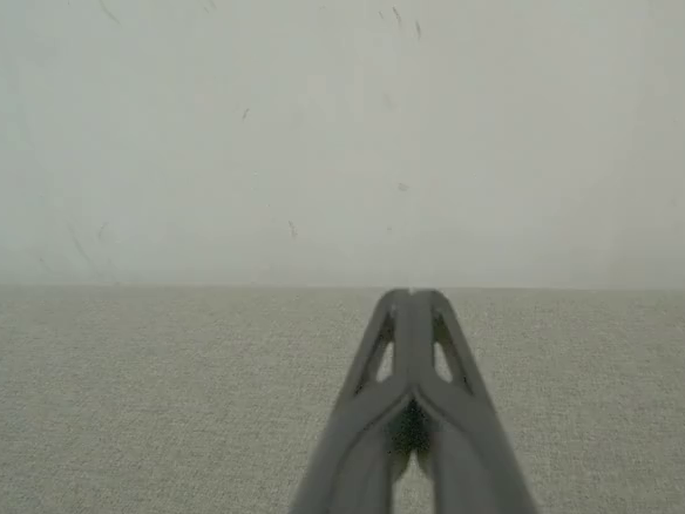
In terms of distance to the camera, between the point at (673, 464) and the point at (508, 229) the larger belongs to the point at (508, 229).
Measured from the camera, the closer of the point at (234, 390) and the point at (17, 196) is the point at (234, 390).
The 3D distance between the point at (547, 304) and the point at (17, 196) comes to 59 cm.
